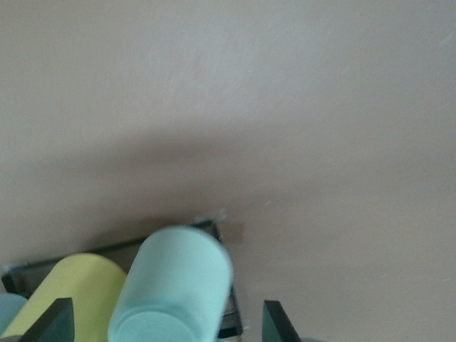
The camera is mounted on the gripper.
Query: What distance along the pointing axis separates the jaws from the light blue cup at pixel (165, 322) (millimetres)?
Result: 6
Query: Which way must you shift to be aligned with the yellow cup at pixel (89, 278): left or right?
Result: left
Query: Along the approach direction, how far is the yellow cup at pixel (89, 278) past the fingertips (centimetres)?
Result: 5.4
